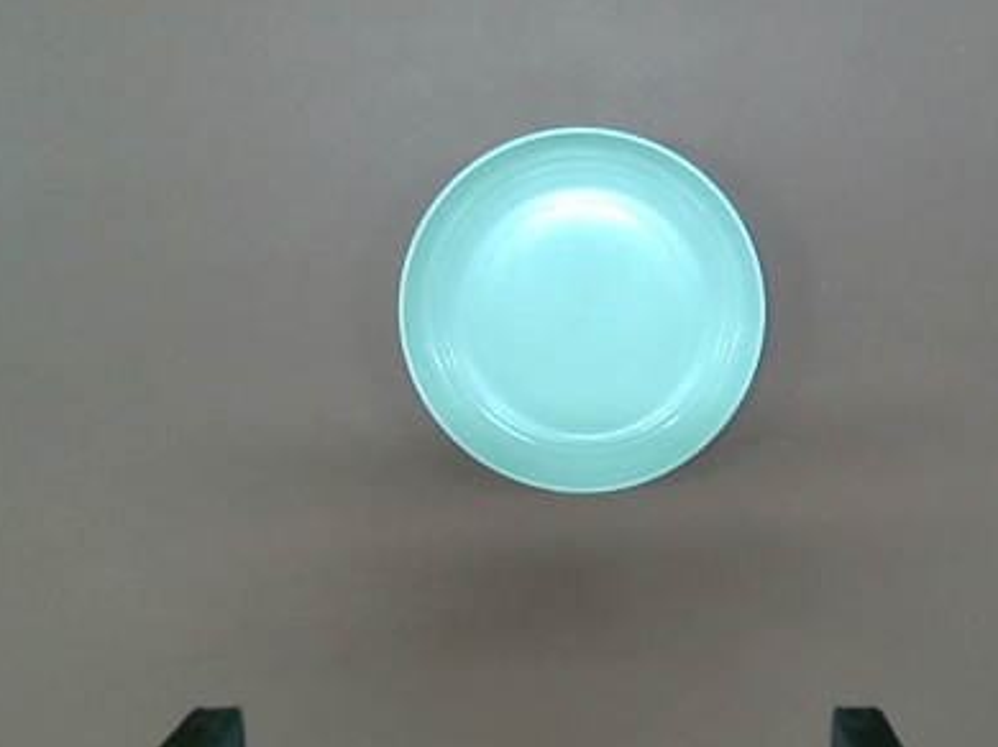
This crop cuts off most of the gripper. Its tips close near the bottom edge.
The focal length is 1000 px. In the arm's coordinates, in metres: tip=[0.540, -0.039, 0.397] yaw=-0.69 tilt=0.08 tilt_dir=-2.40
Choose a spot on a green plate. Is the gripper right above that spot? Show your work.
Green plate: at (579, 308)
Spot straight below the gripper: (593, 347)
Gap right in the picture ≈ -0.007 m
Gap up in the picture ≈ 0.021 m
Picture right, in the arm's axes = (cos(yaw), sin(yaw)) = (cos(-0.69), sin(-0.69)) = (0.771, -0.637)
Picture up, in the arm's axes = (-sin(yaw), cos(yaw)) = (0.637, 0.771)
Move = gap right × picture right + gap up × picture up = -0.007 × (0.771, -0.637) + 0.021 × (0.637, 0.771) = (0.008, 0.021) m
New position = tip + move = (0.540, -0.039) + (0.008, 0.021) = (0.548, -0.018) m
Length of the move = √(0.008² + 0.021²) = 0.022 m
Lined up (within 0.02 m)? 0.022 ≥ 0.02, so no
